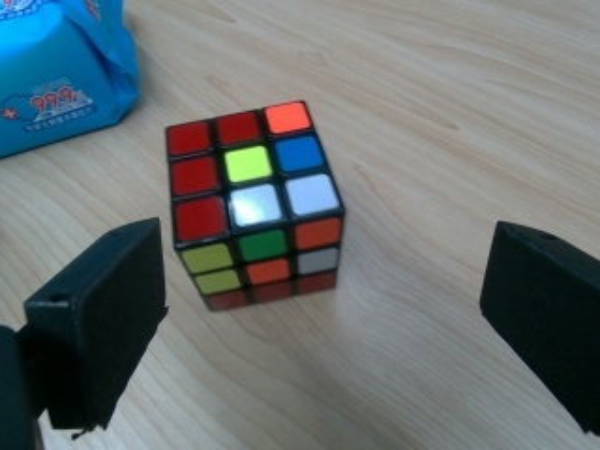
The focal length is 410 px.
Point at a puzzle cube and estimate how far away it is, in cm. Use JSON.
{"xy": [255, 199], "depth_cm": 13.2}
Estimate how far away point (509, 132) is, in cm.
21.8
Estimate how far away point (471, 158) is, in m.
0.209
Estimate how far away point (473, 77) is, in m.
0.244
